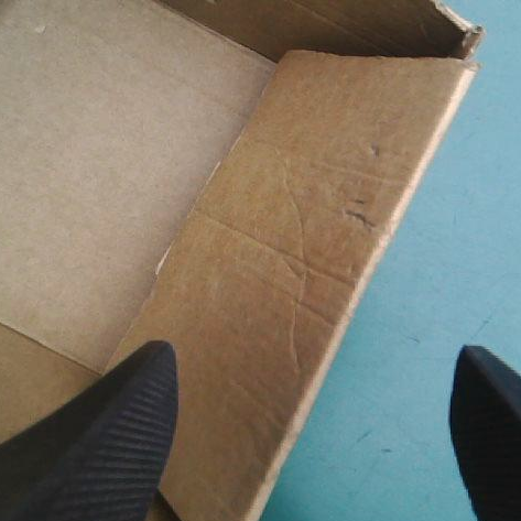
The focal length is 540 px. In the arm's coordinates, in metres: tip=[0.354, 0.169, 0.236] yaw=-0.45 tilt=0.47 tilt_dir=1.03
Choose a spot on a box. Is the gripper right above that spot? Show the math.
Box: at (104, 242)
Going straight down, the gripper lands at: (306, 358)
Offset right in the picture ≈ -0.096 m
Offset up in the picture ≈ 0.044 m
Picture right, in the arm's axes = (cos(yaw), sin(yaw)) = (cos(-0.45), sin(-0.45)) = (0.900, -0.435)
Picture up, in the arm's axes = (-sin(yaw), cos(yaw)) = (0.435, 0.900)
Move = offset right · picture right + offset up · picture up = -0.096 · (0.900, -0.435) + 0.044 · (0.435, 0.900) = (-0.067, 0.081) m
Target = tip + move = (0.354, 0.169) + (-0.067, 0.081) = (0.287, 0.250) m
Distance to move = √((-0.067)² + 0.081²) = 0.105 m
Lined up (within 0.02 m)? 0.105 ≥ 0.02, so no
